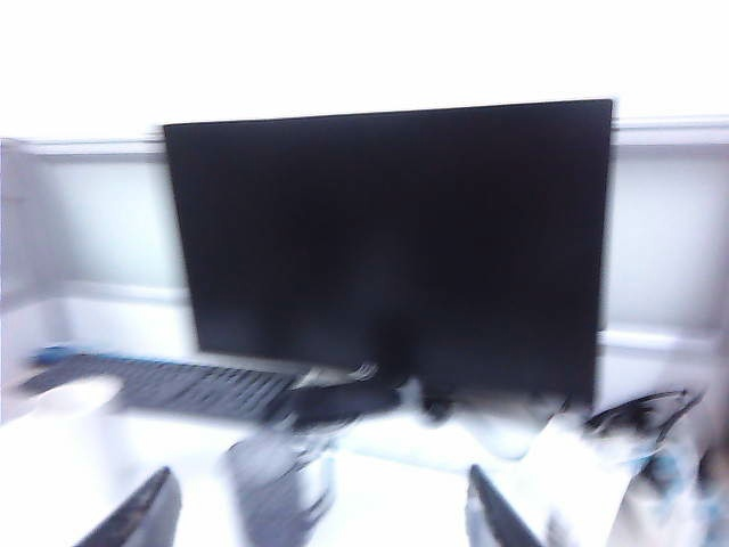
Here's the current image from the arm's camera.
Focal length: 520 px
Can you tell how far point [227, 81] is from the camera (cm)?
Answer:
83.9 cm.
How far would I have to move to get from point [123, 73] to point [676, 121] in a straight line (cm)?
Answer:
85.2 cm or so.
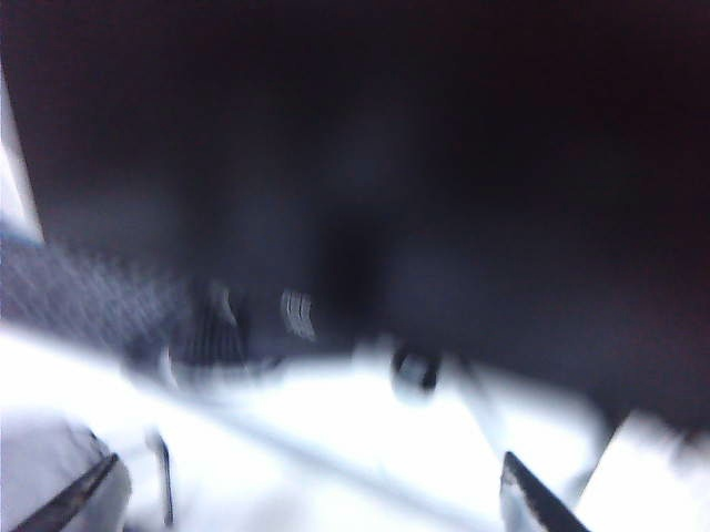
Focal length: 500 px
Can you tell how far point [577, 31] is from the camera (cm)?
Answer:
20.6 cm.
How far would I have to move to get from point [577, 31] to point [469, 92] in a straight line (cm)?
Answer:
4.9 cm or so.
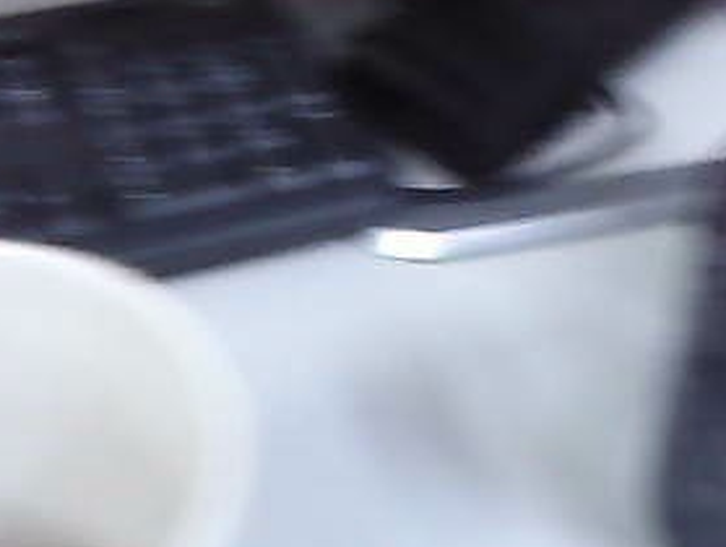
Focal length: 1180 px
Can you tell how far point [625, 259] is from the camera (cm)?
Answer:
37.2 cm.
How far would I have to move to get from point [625, 259] to point [183, 50] in a straight line (cm)?
Answer:
16.0 cm or so.
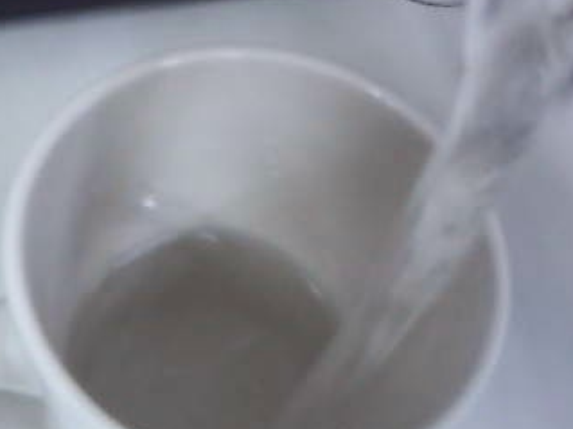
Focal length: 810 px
Can you tell how far point [309, 176] is from the camera (cm)?
Answer:
17.4 cm.
How far would I have to move to get from point [18, 273] to point [268, 415] in a straight line (cm)?
Answer:
11.9 cm or so.
